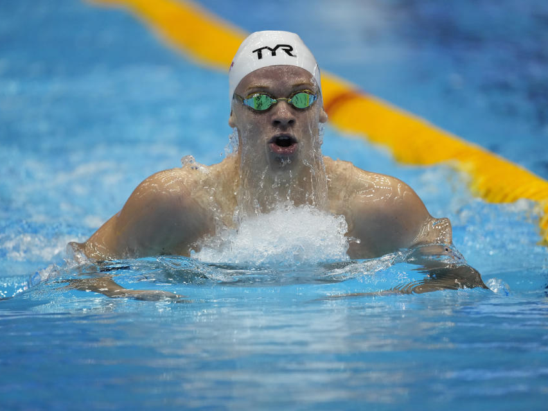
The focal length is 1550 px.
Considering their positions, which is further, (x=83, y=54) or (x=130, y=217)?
(x=83, y=54)

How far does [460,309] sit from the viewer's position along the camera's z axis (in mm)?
4674

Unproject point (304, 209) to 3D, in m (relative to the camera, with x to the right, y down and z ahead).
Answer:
(0.11, 0.02, 5.71)

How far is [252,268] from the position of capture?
18.8 feet

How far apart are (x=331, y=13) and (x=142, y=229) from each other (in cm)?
1717

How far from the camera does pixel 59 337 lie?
4127mm

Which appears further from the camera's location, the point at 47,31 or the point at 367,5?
the point at 367,5

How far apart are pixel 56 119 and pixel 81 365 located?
10461mm

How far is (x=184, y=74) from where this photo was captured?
15.3 m

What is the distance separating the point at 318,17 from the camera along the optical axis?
22.2m

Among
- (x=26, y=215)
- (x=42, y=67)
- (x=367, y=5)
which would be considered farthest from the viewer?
(x=367, y=5)

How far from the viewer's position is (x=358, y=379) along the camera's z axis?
3347 millimetres

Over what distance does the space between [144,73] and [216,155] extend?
352 centimetres

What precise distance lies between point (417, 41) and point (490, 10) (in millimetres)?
2299

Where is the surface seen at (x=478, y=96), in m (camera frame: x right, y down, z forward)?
(2.07, -1.11, 15.60)

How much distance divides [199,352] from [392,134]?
8.41 metres

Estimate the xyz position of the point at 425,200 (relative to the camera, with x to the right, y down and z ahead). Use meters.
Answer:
(0.98, -0.04, 9.97)

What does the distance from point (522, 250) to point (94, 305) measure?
312 centimetres

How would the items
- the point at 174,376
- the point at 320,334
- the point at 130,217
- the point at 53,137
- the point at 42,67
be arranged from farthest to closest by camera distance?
the point at 42,67
the point at 53,137
the point at 130,217
the point at 320,334
the point at 174,376

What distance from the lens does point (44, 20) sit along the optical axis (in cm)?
1763

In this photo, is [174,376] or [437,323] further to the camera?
[437,323]

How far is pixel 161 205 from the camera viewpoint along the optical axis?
5.67 m

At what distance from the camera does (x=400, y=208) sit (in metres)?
5.76
